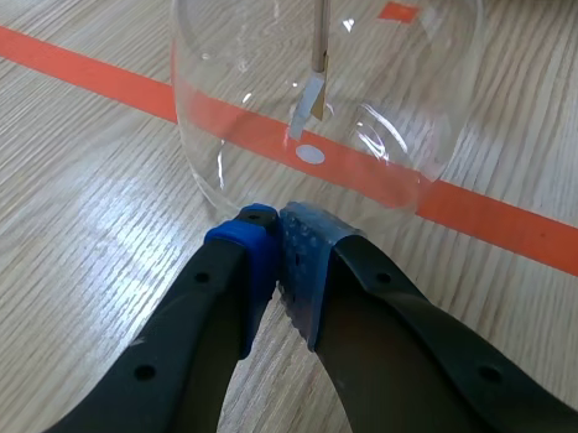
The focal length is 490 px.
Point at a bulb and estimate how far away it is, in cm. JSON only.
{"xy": [364, 147], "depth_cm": 19.4}
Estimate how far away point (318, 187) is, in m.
0.184
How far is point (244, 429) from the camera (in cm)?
13.6
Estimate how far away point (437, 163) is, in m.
0.189
